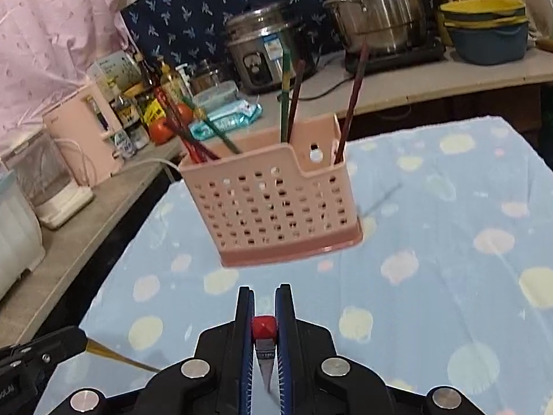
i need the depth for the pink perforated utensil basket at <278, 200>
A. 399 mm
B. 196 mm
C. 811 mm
A
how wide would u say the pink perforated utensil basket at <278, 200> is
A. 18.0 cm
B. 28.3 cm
A
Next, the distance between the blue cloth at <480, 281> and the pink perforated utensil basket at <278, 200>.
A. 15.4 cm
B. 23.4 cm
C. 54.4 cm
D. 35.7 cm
B
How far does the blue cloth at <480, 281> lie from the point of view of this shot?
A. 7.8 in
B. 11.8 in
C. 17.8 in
B
